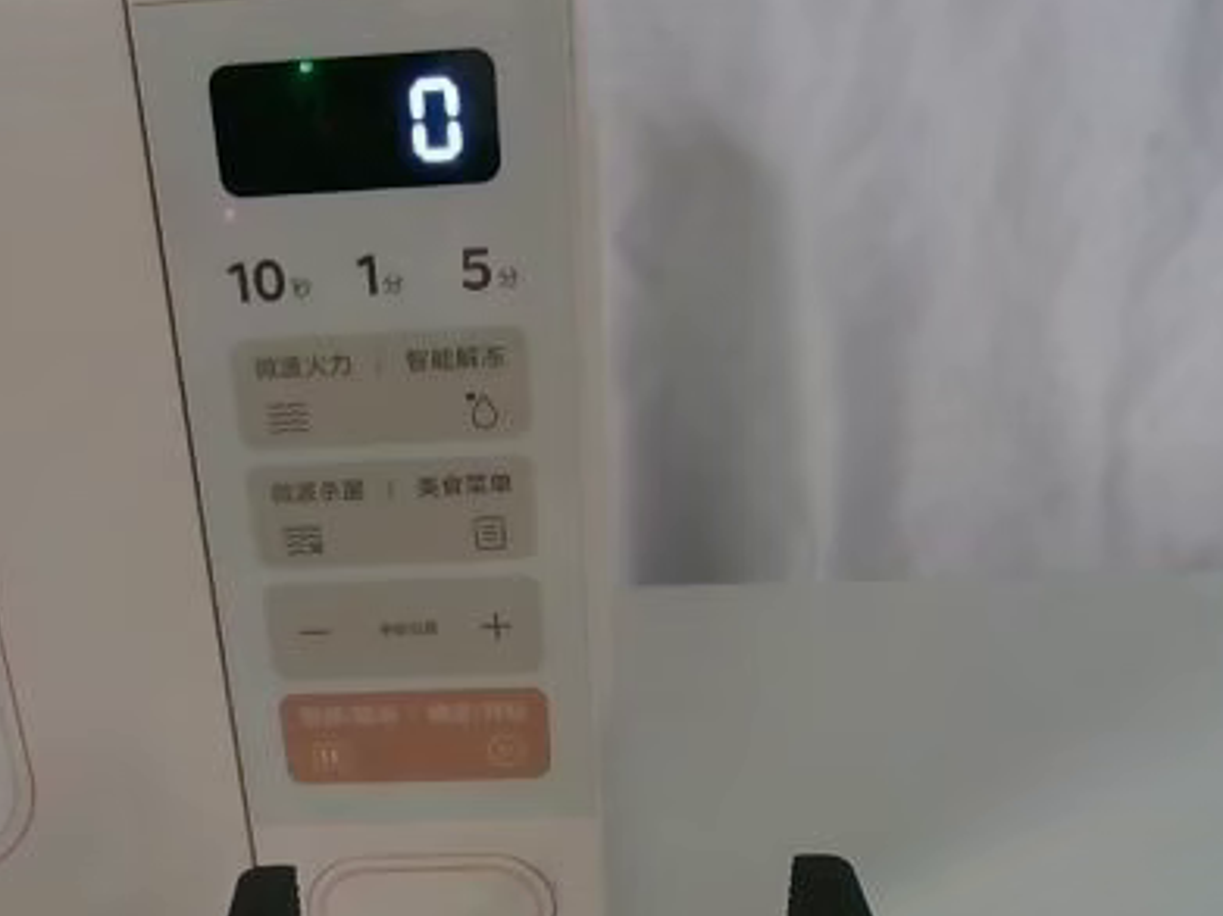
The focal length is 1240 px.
I want to know how far the button at (x=433, y=908) is from the orange key at (x=414, y=739). Answer in a sentence.
The distance separating the button and the orange key is roughly 5 cm.
The orange key — real length? Answer in a sentence.
The length of the orange key is about 6 cm.
